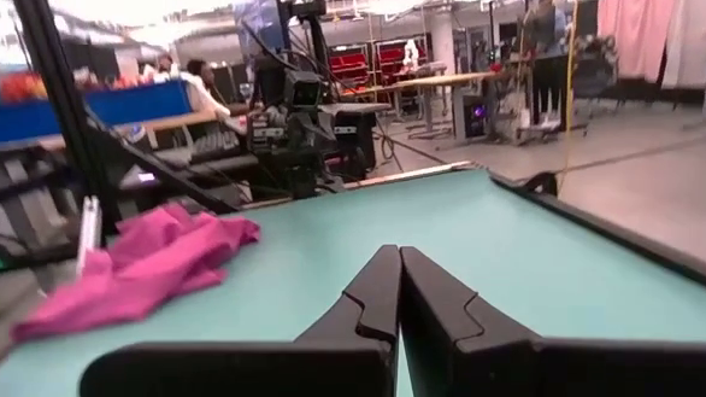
The range from the camera to the spot at pixel <616, 64> is 4.8 metres.
A straight line from the spot at pixel <358, 4> to the spot at pixel <435, 350> would be 5.2 metres long.
The spot at pixel <130, 88> lies at roughly 2.2 metres from the camera.
The spot at pixel <705, 41> appears at a camera distance of 4.2 metres.
The Euclidean distance from the spot at pixel <705, 41> to the spot at pixel <130, 88> measures 5.7 metres.
Of the spot at pixel <443, 384> and the spot at pixel <106, 196>, the camera is closer to the spot at pixel <443, 384>.
The distance from the camera to the spot at pixel <358, 4> is 4.7 metres.
